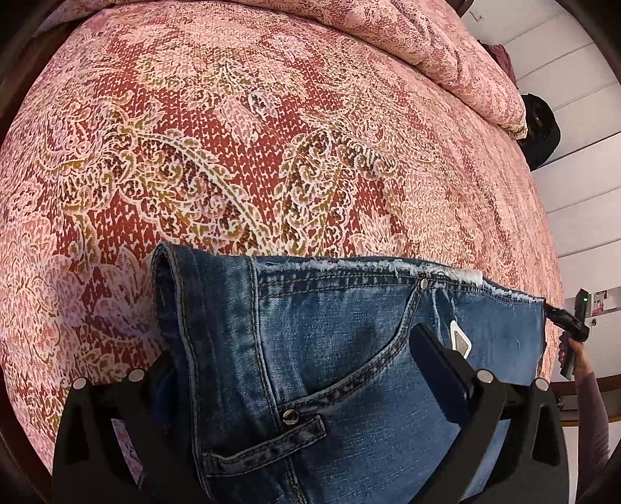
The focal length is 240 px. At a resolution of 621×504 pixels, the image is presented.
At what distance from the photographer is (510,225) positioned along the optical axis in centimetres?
30.6

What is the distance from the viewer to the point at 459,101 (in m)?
0.382

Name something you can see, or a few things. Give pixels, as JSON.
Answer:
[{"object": "rolled pink duvet", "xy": [446, 50]}, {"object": "dark bag", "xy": [540, 128]}, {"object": "bedspread", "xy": [233, 155]}]

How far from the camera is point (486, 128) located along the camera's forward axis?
0.448 m

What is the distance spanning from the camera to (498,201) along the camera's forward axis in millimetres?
291
